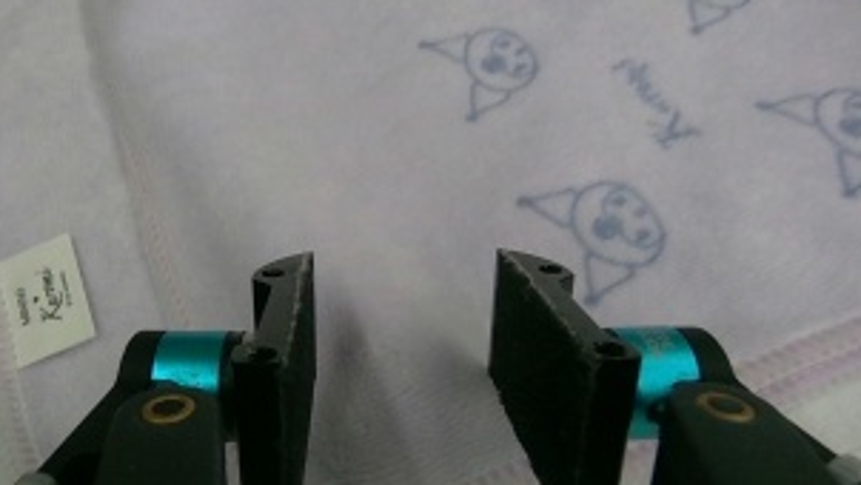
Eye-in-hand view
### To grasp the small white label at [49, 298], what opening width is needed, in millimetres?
Approximately 23 mm

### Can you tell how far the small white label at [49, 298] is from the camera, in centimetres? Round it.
Approximately 17 cm

